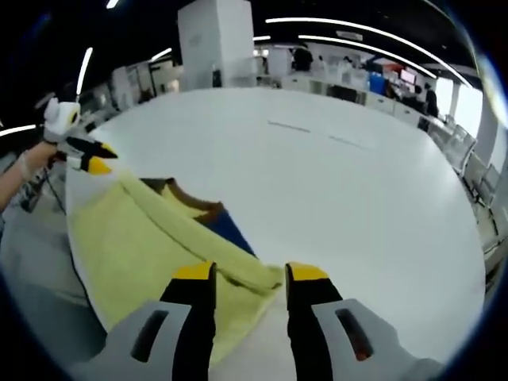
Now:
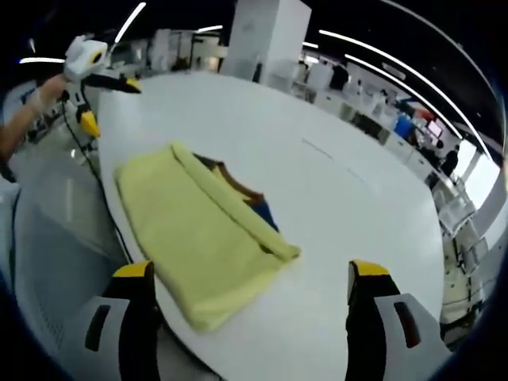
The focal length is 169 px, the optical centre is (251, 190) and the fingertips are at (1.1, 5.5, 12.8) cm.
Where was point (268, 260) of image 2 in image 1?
[241, 296]
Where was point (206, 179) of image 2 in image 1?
[152, 205]
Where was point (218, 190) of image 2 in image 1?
[165, 213]
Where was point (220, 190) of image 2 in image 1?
[167, 213]
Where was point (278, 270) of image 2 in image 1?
[257, 309]
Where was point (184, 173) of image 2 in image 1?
[132, 204]
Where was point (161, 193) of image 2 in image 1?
[110, 234]
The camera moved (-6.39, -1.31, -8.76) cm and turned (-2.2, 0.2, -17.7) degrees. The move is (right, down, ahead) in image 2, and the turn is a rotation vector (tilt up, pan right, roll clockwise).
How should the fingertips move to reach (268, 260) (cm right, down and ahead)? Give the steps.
Match in image 1: (241, 296)
Lens distortion: too large to triangulate
Depth ≈ 22.5 cm
Right of the camera ≈ 2.4 cm
Down from the camera ≈ 10.0 cm
From the fingertips = (right, down, depth) - fingertips = (2.4, 10.0, 22.5) - (1.1, 5.5, 12.8) = (1.3, 4.5, 9.7) cm
Between the fingers? no
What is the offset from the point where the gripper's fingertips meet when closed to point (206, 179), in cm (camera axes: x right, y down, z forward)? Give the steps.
Match in image 1: (152, 205)
Lens distortion: too large to triangulate
Depth ≈ 31.1 cm
Right of the camera ≈ -8.5 cm
Down from the camera ≈ -2.0 cm
From the fingertips = (right, down, depth) - fingertips = (-8.5, -2.0, 31.1) - (1.1, 5.5, 12.8) = (-9.6, -7.5, 18.3) cm
Between the fingers? no
